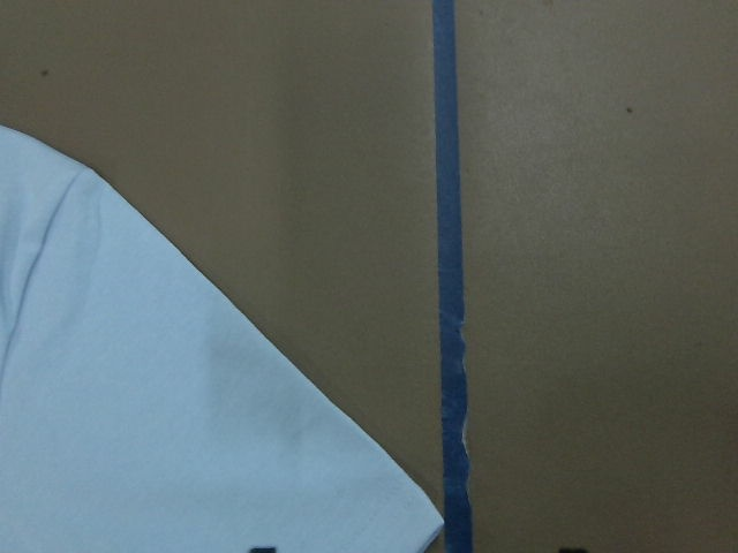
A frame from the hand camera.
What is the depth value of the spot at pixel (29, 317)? approx. 22.7 cm
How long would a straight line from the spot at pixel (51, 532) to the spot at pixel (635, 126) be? approx. 27.6 cm
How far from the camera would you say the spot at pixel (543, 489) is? approx. 18.3 cm
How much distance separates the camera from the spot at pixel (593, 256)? approx. 19.9 cm
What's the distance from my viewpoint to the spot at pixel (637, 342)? approx. 19.0 cm
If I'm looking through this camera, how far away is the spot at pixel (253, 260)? approx. 22.3 cm
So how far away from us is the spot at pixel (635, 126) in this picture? approx. 20.9 cm
